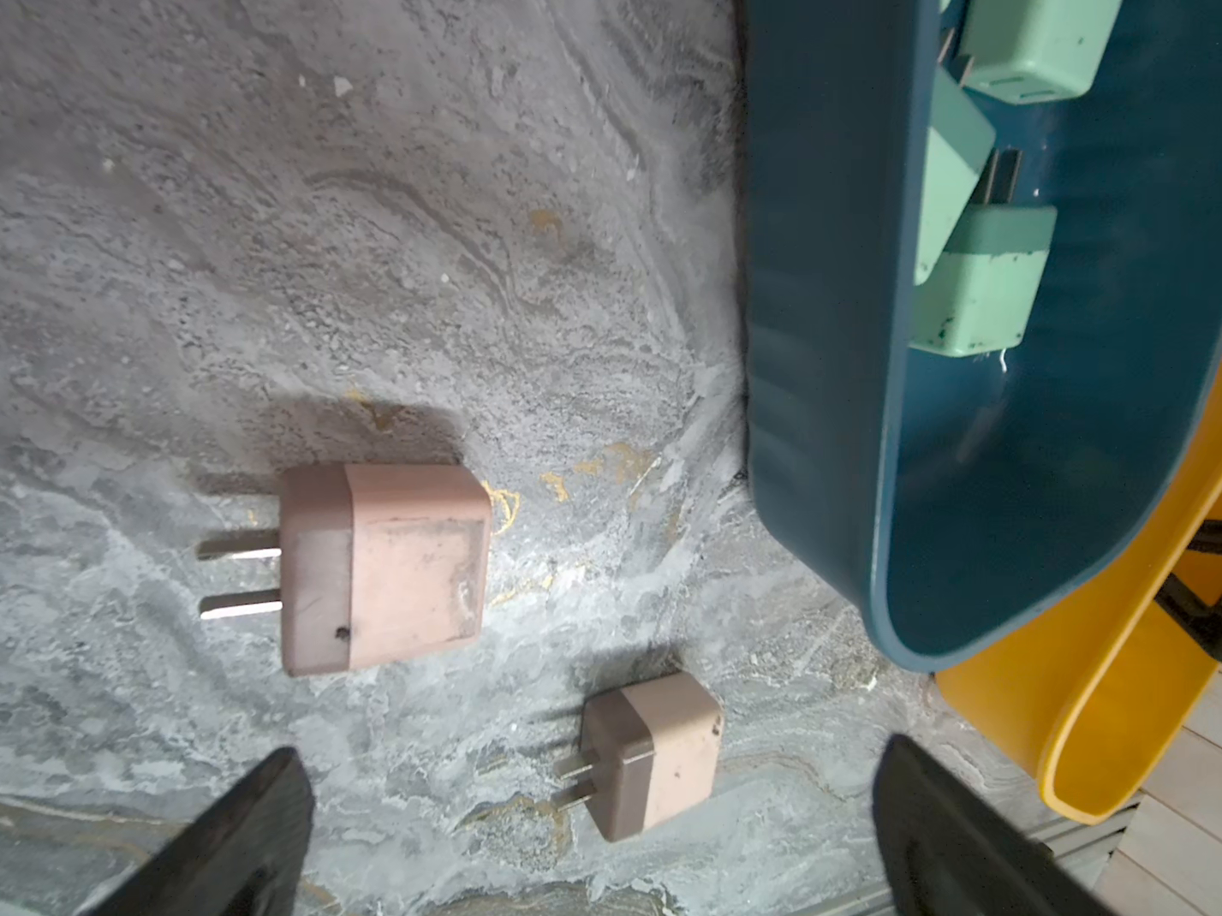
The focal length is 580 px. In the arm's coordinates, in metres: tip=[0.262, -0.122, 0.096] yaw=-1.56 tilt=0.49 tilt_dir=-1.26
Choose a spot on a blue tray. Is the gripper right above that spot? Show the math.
Blue tray: at (956, 484)
Spot straight below the gripper: (488, 584)
Error right in the picture ≈ 0.198 m
Error up in the picture ≈ -0.015 m, ignoring height (the point only appears above the landing spot because of the viewpoint)
Picture right, in the arm's axes = (cos(yaw), sin(yaw)) = (cos(-1.56), sin(-1.56)) = (0.011, -1.000)
Picture up, in the arm's axes = (-sin(yaw), cos(yaw)) = (1.000, 0.011)
Move = error right * picture right + error up * picture up = 0.198 * (0.011, -1.000) + (-0.015) * (1.000, 0.011) = (-0.013, -0.198) m
New position = tip + move = (0.262, -0.122) + (-0.013, -0.198) = (0.249, -0.320) m
Length of the move = sqrt((-0.013)^2 + (-0.198)^2) = 0.198 m
Lined up (within 0.02 m)? 0.198 >= 0.02, so no
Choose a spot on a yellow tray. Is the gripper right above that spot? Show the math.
Yellow tray: at (1081, 692)
Spot straight below the gripper: (488, 584)
Error right in the picture ≈ 0.228 m
Error up in the picture ≈ -0.088 m
Picture right, in the arm's axes = (cos(yaw), sin(yaw)) = (cos(-1.56), sin(-1.56)) = (0.011, -1.000)
Picture up, in the arm's axes = (-sin(yaw), cos(yaw)) = (1.000, 0.011)
Move = error right * picture right + error up * picture up = 0.228 * (0.011, -1.000) + (-0.088) * (1.000, 0.011) = (-0.085, -0.229) m
New position = tip + move = (0.262, -0.122) + (-0.085, -0.229) = (0.177, -0.351) m
Length of the move = sqrt((-0.085)^2 + (-0.229)^2) = 0.244 m
Lined up (within 0.02 m)? 0.244 >= 0.02, so no
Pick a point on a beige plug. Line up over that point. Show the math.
Beige plug: at (642, 770)
Spot straight below the gripper: (488, 584)
Error right in the picture ≈ 0.047 m
Error up in the picture ≈ -0.079 m
Picture right, in the arm's axes = (cos(yaw), sin(yaw)) = (cos(-1.56), sin(-1.56)) = (0.011, -1.000)
Picture up, in the arm's axes = (-sin(yaw), cos(yaw)) = (1.000, 0.011)
Move = error right * picture right + error up * picture up = 0.047 * (0.011, -1.000) + (-0.079) * (1.000, 0.011) = (-0.078, -0.048) m
New position = tip + move = (0.262, -0.122) + (-0.078, -0.048) = (0.184, -0.170) m
Length of the move = sqrt((-0.078)^2 + (-0.048)^2) = 0.092 m
Lined up already (within 0.02 m)? 0.092 >= 0.02, so no
